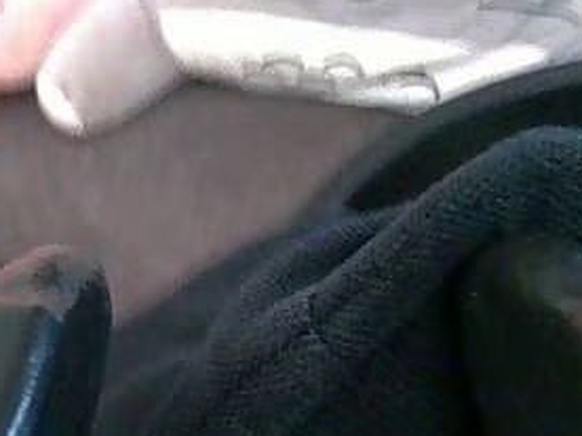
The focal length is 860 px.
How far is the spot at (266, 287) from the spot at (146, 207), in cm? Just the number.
60.1

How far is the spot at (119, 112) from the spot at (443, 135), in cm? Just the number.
52.6

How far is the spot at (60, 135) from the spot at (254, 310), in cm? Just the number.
67.2

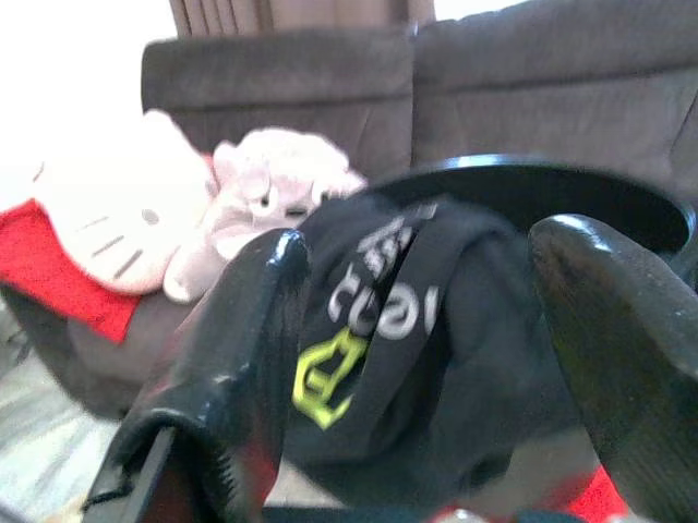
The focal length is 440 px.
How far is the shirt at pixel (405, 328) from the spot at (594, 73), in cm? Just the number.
96.2

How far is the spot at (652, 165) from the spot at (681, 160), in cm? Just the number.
5.2

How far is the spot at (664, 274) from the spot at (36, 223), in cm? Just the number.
100.1

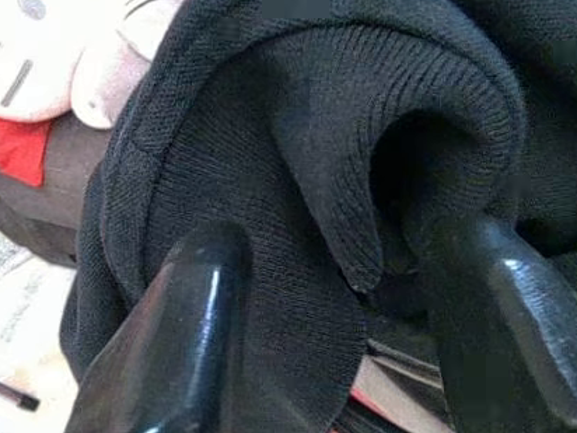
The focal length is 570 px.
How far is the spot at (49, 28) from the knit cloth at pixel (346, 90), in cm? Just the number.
71.3

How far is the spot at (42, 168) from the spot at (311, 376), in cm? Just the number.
76.5

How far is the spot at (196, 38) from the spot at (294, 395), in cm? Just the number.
8.7

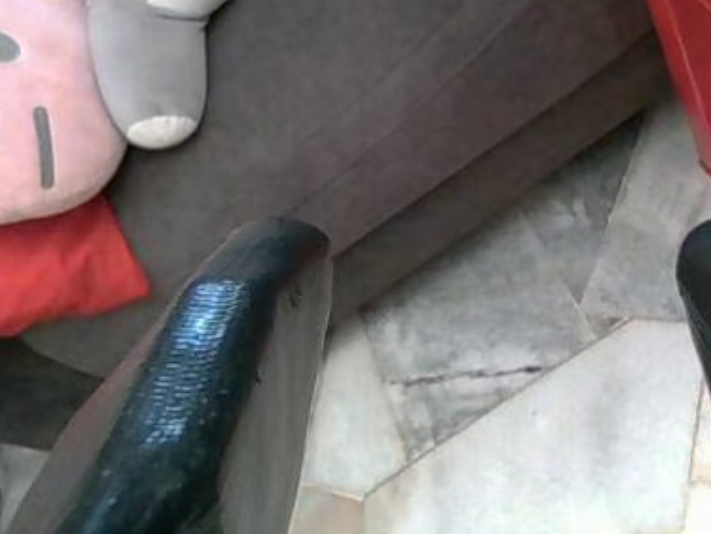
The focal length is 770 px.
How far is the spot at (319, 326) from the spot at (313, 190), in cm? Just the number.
61.8

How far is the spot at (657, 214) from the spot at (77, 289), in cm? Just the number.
59.0

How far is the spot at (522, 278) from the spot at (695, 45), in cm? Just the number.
36.4

